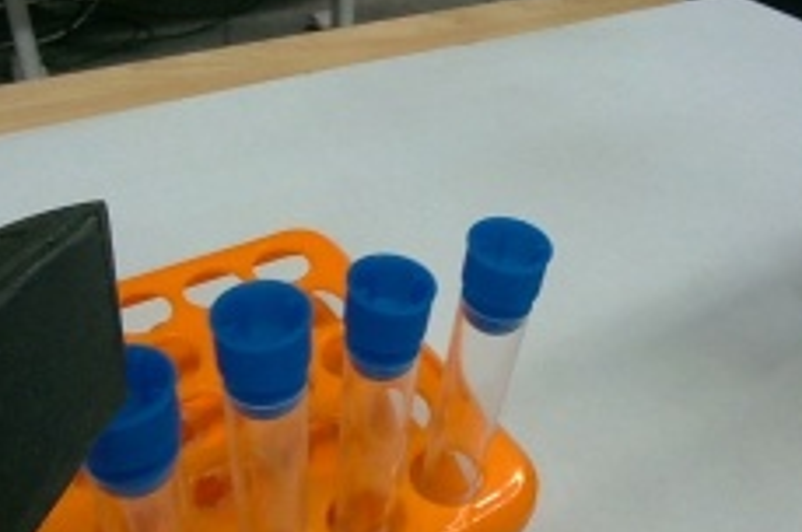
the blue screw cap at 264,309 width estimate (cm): 1.4
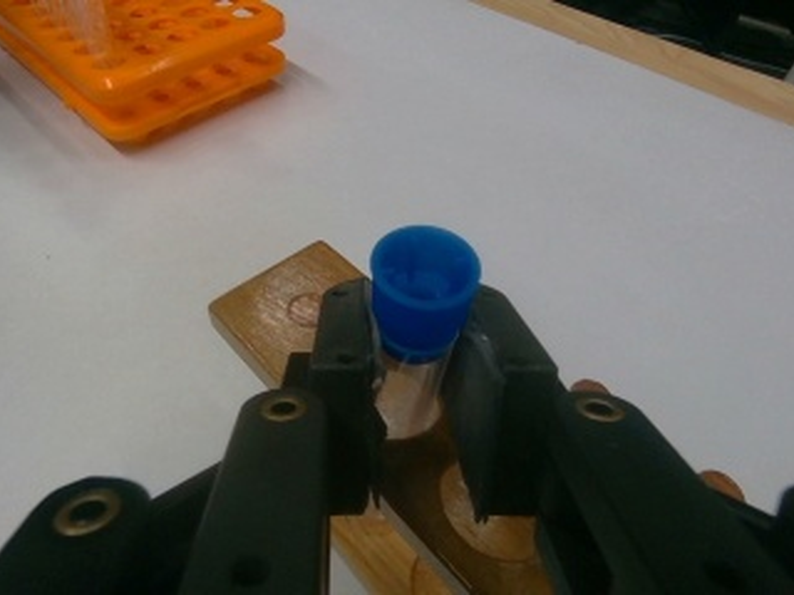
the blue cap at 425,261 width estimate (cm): 1.4
